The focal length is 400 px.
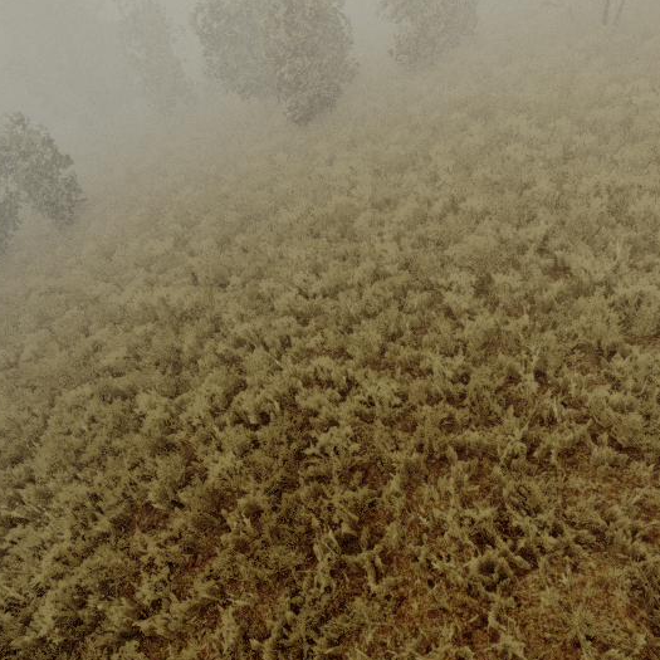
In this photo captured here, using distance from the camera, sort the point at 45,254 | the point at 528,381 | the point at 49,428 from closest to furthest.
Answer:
the point at 528,381 < the point at 49,428 < the point at 45,254

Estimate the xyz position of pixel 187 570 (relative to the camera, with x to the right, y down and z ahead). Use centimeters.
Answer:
(-172, 291, 481)

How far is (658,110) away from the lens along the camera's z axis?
347 inches

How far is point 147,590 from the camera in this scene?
14.4 ft

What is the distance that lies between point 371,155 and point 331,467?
9.57 m

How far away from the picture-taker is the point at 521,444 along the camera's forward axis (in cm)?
423

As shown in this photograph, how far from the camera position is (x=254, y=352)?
677 centimetres

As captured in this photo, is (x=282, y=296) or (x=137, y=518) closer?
(x=137, y=518)

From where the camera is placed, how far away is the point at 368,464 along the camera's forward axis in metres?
5.10

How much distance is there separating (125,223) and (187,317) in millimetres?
8110

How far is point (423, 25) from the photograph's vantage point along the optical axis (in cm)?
1624

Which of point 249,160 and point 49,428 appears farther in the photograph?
point 249,160

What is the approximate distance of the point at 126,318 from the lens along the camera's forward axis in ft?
30.3

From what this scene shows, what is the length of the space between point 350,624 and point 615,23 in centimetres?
1776

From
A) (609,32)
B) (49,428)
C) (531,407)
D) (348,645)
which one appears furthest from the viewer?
(609,32)

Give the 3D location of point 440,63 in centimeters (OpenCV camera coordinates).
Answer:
(437, -1053, 1611)

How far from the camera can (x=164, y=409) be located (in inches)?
256

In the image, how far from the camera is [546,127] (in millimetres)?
9678

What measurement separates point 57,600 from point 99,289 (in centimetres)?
820

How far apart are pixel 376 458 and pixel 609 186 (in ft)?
21.5

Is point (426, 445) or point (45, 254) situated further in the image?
point (45, 254)

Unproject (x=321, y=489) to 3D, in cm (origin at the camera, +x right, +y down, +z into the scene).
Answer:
(-11, 202, 504)
